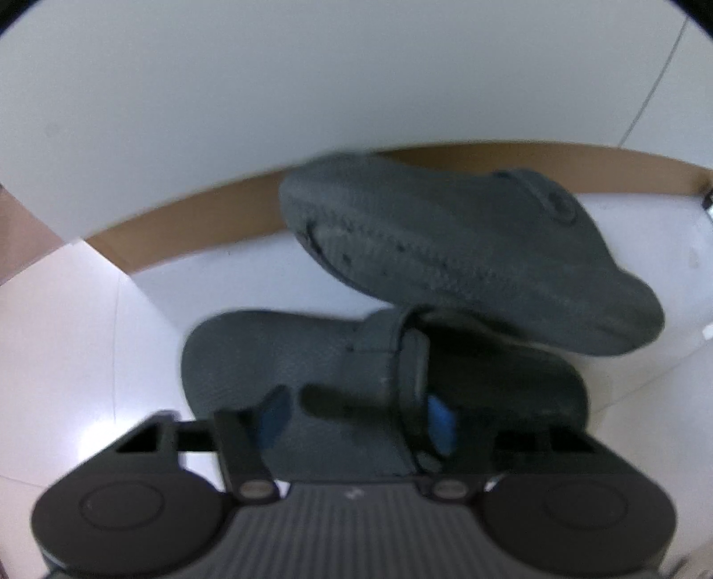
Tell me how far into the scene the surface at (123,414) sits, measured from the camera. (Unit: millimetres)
~233 mm

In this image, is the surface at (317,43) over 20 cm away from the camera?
No

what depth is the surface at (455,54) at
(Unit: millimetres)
~136 mm

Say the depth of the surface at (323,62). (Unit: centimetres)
~13.5 cm

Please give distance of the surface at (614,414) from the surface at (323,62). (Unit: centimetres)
~34.3 cm

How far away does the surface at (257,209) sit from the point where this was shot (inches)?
~9.9 in

